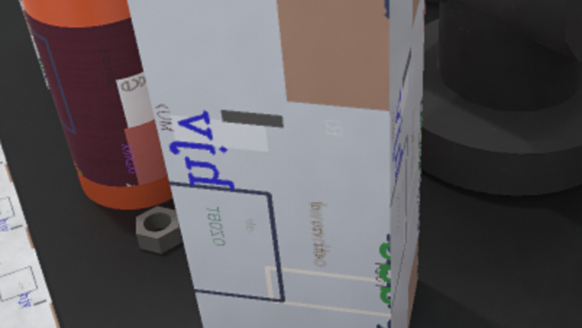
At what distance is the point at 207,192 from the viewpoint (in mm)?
266

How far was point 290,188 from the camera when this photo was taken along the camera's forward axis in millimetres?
256

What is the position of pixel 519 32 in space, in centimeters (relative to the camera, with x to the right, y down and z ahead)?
(10.3, -6.0, 37.8)

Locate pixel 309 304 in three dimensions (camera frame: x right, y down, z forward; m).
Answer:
(0.006, 0.048, 0.289)

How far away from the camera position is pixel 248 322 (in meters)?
0.30

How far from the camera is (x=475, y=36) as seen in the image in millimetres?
394

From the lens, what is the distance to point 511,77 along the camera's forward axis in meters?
0.40

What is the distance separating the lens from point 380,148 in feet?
0.78

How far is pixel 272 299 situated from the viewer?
0.29 metres

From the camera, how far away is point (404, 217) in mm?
295

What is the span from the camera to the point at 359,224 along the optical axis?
0.849ft

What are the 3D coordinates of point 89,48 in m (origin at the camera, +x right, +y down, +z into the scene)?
(-0.083, -0.048, 0.371)
